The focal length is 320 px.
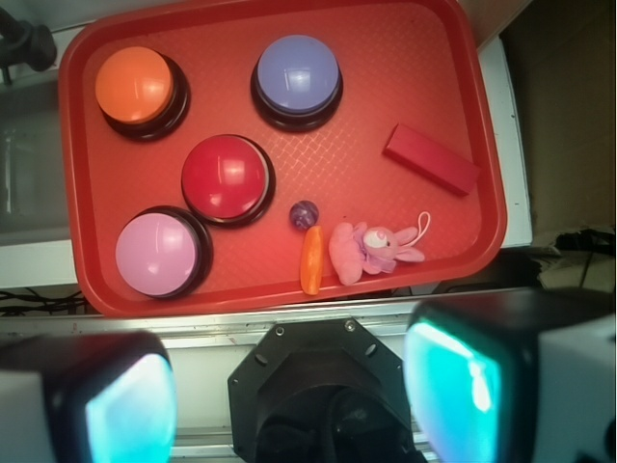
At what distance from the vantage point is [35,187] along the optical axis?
300mm

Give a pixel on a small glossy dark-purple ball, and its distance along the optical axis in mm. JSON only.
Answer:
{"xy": [304, 213], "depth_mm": 276}

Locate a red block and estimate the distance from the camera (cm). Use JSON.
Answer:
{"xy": [429, 158], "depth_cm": 28.9}

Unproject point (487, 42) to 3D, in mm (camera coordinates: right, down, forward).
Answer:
(186, -185, 285)

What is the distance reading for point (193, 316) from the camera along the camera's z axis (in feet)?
0.928

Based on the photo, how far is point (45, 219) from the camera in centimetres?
29.8

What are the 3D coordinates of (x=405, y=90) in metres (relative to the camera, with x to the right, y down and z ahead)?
(0.108, -0.140, 0.299)

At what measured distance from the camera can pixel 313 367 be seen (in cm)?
23.1

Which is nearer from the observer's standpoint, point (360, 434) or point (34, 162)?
point (360, 434)

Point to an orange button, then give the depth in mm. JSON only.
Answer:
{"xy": [138, 85], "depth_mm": 262}

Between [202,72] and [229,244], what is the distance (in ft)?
0.542

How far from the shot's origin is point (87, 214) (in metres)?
0.292

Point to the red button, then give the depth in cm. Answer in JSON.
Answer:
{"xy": [226, 175], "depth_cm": 26.3}

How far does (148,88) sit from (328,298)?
240mm

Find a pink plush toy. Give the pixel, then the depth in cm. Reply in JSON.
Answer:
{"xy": [371, 246], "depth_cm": 27.1}

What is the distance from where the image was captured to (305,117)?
0.906ft

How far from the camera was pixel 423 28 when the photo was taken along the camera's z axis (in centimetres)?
30.2

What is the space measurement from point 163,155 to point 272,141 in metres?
0.104

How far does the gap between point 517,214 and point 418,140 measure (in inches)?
5.02

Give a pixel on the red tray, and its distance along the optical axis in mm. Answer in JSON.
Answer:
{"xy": [425, 58], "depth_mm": 301}

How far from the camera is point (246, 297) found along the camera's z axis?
0.938 feet

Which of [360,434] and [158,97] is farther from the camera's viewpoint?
[158,97]
